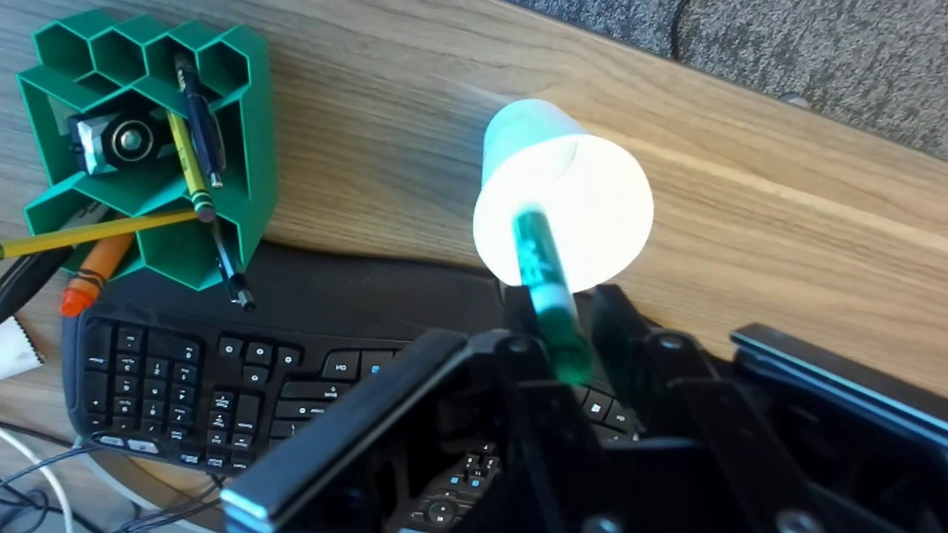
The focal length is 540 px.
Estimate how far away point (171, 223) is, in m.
0.29
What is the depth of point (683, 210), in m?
0.39
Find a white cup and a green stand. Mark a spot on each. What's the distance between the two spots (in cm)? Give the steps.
White cup: at (561, 169), depth ≈ 24.9 cm
Green stand: at (107, 65), depth ≈ 27.6 cm
Difference in the image plane ≈ 23.3 cm
Depth difference = 27.6 − 24.9 = 2.7 cm
Total distance = √(difference in the image plane² + depth difference²) = √(23.3² + 2.7²) = 23.5 cm
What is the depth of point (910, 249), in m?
0.42
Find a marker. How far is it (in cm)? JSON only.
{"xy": [87, 283], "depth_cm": 27.3}
